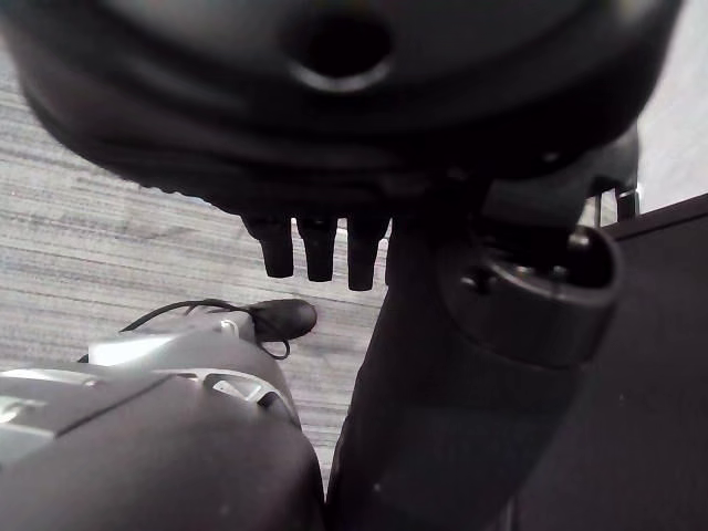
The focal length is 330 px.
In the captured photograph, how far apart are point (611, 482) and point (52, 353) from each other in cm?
72.1

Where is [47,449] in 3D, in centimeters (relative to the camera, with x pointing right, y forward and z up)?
(-6.9, 7.3, -3.9)

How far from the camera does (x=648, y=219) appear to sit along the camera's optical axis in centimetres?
27.2

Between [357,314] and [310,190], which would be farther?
[357,314]

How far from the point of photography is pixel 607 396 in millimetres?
282

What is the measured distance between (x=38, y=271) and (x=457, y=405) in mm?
697

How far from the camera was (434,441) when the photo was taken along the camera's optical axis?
6.6 centimetres

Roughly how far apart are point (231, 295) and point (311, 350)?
6.72 inches

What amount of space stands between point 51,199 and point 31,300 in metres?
0.167

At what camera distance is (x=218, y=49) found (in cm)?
4.1

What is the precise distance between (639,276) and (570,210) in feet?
0.982

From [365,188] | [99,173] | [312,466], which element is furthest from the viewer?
[99,173]

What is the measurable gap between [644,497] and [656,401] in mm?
72

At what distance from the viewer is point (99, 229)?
21.68 inches

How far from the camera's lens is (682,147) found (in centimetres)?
69.8

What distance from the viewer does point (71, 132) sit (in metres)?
0.055

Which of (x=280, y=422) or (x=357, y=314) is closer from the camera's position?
(x=280, y=422)

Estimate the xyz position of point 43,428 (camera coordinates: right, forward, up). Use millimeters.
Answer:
(-76, 80, -37)

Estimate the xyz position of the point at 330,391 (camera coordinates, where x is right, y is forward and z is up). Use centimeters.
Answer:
(-4.5, 59.7, -20.6)

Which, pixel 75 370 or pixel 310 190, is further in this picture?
pixel 75 370

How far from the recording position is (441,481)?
0.069m

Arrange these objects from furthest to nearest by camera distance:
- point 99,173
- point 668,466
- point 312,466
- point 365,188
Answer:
1. point 99,173
2. point 668,466
3. point 312,466
4. point 365,188

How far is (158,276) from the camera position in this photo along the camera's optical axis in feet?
1.837
